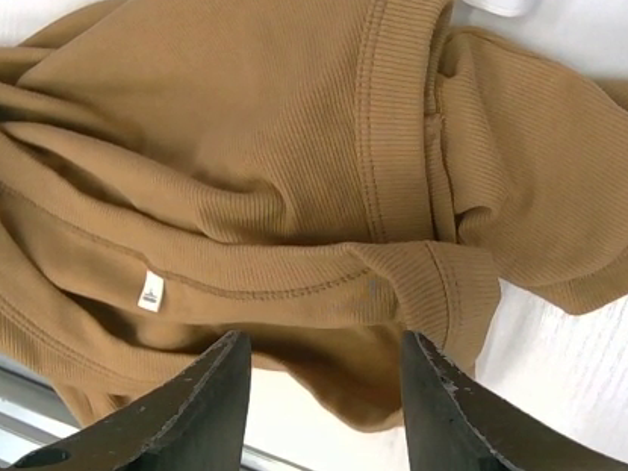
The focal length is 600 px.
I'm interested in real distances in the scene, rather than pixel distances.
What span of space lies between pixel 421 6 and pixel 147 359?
0.180 m

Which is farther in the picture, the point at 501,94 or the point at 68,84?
the point at 68,84

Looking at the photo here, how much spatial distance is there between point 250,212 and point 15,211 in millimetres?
124

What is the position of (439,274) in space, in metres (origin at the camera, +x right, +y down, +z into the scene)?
(0.041, 0.013, 0.191)

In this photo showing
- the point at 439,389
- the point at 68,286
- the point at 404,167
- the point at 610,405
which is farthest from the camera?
the point at 68,286

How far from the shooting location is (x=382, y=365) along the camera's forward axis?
0.245 m

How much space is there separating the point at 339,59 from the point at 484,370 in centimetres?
14.3

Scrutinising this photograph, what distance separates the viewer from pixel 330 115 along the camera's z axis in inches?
8.00

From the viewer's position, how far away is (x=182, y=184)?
214 millimetres

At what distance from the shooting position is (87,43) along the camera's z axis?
25.2 cm

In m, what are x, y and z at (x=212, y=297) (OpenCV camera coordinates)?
(-0.039, 0.024, 0.229)

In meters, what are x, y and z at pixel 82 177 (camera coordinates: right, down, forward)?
(-0.100, -0.025, 0.262)

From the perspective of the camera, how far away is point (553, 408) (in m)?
0.246

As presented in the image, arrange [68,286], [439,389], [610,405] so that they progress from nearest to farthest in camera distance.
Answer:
[439,389] < [610,405] < [68,286]

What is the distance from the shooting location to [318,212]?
0.214 meters

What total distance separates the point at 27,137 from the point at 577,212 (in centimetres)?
22.8

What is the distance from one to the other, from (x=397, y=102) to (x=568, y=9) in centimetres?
7.9

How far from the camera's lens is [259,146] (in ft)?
0.676

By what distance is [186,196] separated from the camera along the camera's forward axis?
8.39 inches

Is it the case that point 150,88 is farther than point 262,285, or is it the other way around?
point 150,88

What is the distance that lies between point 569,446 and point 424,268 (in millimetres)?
113

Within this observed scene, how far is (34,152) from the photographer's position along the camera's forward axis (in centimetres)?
27.0

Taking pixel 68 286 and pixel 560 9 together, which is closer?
pixel 560 9
